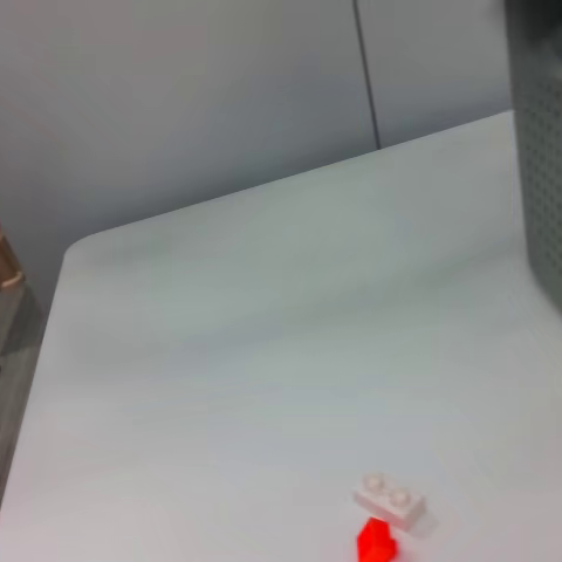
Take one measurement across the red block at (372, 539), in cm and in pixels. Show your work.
Physical size ≈ 1.6 cm
Edges: (357, 539), (392, 539)
Size in the image = 392 − 357 = 35 px
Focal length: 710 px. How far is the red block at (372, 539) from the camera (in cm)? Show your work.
Distance = focal length × physical size ÷ size in the image = 710 × 1.6 ÷ 35 = 32.5 cm
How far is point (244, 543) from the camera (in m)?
0.340
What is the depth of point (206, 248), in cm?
60.7
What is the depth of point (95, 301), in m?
0.576
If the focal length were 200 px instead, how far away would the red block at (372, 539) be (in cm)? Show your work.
Distance = focal length × physical size ÷ size in the image = 200 × 1.6 ÷ 35 = 9.1 cm
